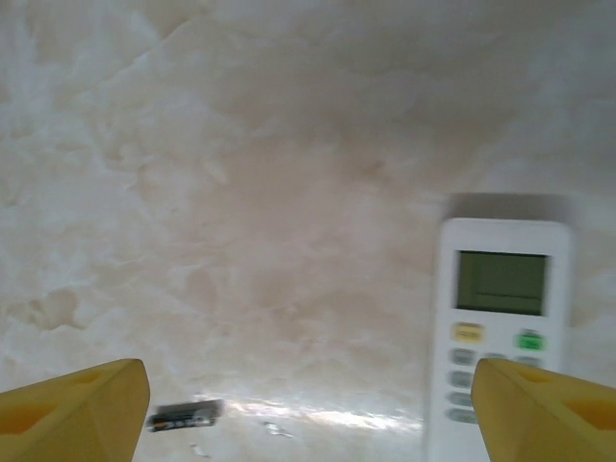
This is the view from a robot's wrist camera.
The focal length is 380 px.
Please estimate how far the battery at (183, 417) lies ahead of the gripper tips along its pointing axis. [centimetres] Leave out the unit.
8.3
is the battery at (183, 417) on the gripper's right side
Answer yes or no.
no
